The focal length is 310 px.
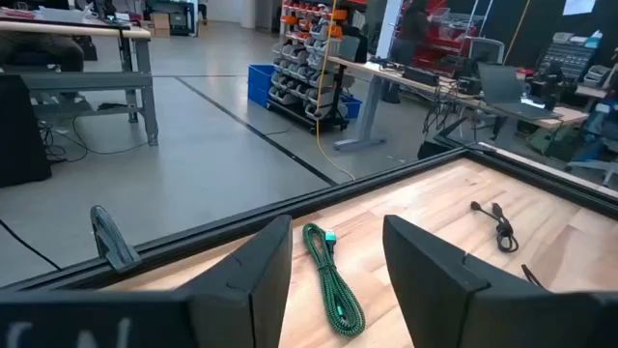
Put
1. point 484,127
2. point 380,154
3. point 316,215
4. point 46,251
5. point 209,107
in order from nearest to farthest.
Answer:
point 316,215, point 46,251, point 484,127, point 380,154, point 209,107

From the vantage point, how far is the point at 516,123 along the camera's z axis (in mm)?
1911

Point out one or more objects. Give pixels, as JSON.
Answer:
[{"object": "green cable", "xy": [332, 280]}]

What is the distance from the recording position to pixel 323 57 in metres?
2.868

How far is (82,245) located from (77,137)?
4.584ft

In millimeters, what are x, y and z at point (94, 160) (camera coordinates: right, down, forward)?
(-1529, -111, 2178)

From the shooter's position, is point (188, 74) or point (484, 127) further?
point (188, 74)

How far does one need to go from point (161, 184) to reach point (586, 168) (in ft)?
11.843

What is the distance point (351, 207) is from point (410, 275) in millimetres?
414

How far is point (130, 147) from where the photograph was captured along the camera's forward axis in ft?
7.987

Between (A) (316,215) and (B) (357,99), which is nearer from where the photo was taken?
(A) (316,215)

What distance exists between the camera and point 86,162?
2136 millimetres

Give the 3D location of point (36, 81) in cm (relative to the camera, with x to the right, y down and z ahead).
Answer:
(-169.5, -58.5, 190.4)

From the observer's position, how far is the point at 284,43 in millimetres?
3434

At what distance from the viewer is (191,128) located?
116.19 inches

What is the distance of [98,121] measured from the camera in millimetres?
2754

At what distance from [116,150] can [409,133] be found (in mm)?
3016

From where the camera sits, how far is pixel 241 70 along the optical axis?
16.378 ft
